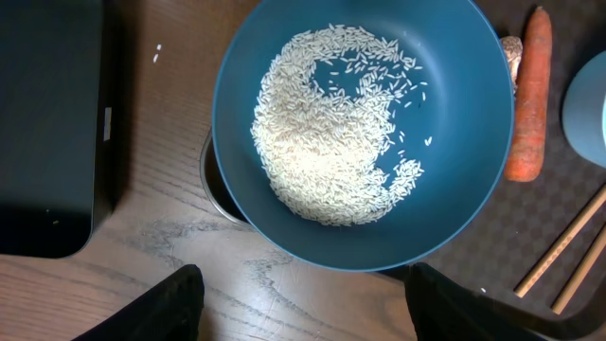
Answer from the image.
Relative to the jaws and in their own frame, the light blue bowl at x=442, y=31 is 3.8 in to the right, 2.6 in up and 6.6 in forward.
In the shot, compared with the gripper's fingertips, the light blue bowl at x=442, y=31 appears higher.
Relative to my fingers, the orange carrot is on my right.
